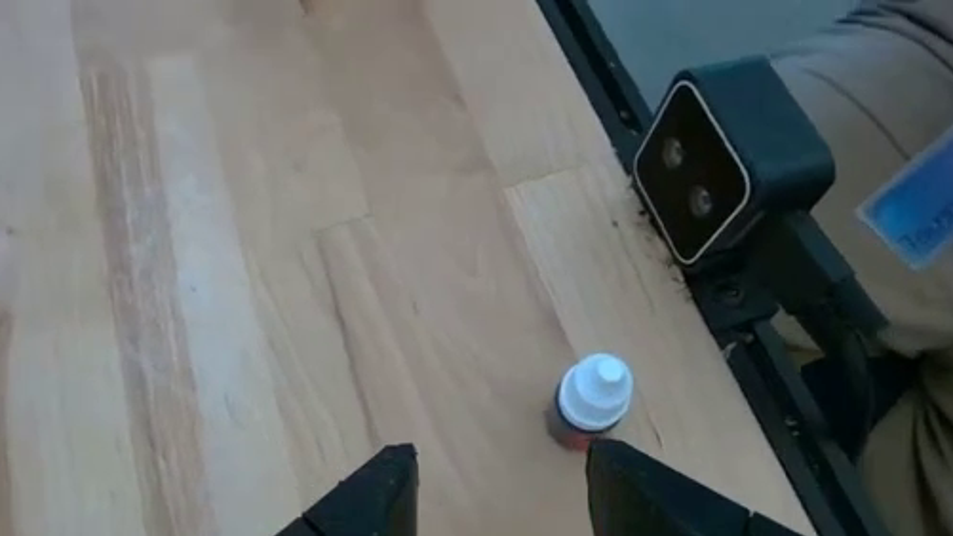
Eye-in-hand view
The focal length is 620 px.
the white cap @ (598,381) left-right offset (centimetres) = right 2.6
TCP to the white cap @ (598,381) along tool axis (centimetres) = 3.5
